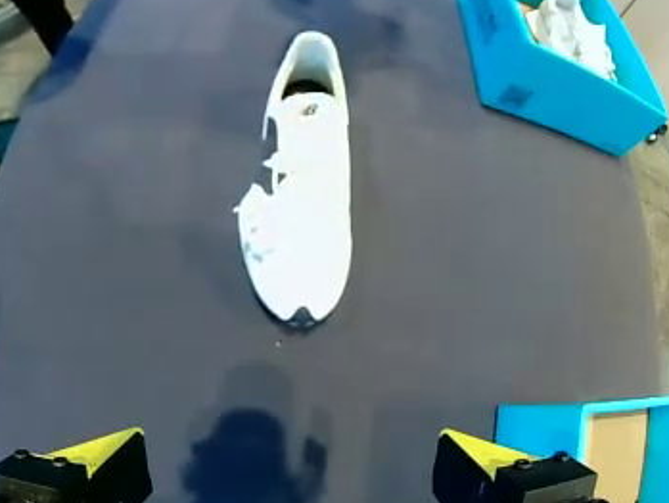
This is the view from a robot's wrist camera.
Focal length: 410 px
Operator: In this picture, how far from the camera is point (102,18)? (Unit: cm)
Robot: Point (102,18) sits about 49.4 centimetres away.
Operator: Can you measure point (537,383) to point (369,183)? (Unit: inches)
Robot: Roughly 12.2 inches.
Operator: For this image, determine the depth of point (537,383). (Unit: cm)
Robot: Approximately 42.0 centimetres.
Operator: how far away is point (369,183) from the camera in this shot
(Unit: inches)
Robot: Its depth is about 18.1 inches.
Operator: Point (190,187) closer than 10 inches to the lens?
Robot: nope
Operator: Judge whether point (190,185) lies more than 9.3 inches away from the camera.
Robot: yep
